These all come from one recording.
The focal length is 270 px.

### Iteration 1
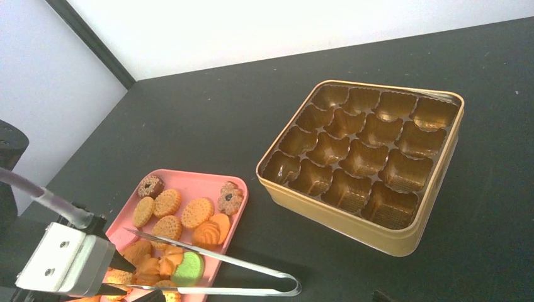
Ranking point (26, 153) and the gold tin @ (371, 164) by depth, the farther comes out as point (26, 153).

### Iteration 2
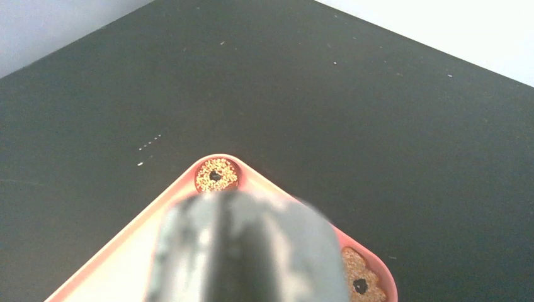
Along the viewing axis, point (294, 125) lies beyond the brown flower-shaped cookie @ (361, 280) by 11 centimetres.
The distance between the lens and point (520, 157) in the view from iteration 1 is 28 centimetres.
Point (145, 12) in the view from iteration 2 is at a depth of 48 centimetres.
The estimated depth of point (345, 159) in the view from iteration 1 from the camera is 30 centimetres.
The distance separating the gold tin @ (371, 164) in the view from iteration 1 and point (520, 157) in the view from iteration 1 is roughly 15 centimetres.
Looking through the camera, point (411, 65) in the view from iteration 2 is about 38 centimetres away.
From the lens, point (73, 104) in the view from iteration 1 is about 73 centimetres away.
